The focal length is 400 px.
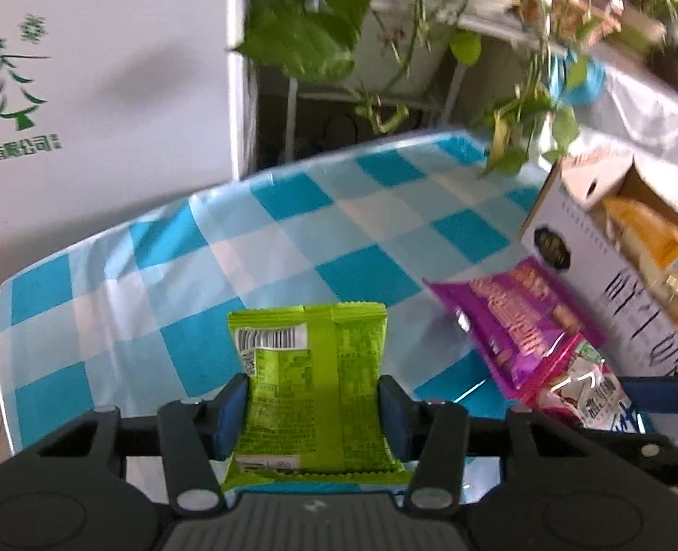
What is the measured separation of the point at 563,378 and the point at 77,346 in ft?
0.92

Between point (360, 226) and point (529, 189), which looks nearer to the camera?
point (360, 226)

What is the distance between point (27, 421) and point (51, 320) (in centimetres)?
7.7

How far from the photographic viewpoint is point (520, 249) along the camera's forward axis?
322mm

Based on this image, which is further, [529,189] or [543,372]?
[529,189]

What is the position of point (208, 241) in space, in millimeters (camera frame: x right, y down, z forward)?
(-98, -26, 287)

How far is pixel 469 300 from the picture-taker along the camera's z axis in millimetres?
237

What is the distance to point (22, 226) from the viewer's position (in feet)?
1.05

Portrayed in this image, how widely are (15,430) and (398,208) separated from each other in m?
0.34

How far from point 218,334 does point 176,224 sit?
0.11 metres

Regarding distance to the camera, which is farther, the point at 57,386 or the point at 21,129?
the point at 21,129

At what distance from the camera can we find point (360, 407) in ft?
0.45

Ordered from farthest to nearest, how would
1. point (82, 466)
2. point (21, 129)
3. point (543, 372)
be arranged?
point (21, 129), point (543, 372), point (82, 466)

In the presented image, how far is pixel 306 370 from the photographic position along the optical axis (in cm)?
14.8

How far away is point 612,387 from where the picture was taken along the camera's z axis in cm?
15.8

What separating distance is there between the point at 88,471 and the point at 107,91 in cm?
28.5

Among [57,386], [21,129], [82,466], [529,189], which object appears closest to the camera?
[82,466]

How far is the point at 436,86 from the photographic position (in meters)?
0.58

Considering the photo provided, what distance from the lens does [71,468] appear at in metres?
0.06

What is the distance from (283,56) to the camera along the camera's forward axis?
0.20 meters

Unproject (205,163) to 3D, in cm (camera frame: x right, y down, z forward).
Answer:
(-11.1, -9.5, 31.2)

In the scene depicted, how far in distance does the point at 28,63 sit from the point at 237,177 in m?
0.21

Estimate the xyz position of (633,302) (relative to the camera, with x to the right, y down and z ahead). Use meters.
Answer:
(0.212, 0.017, 0.227)
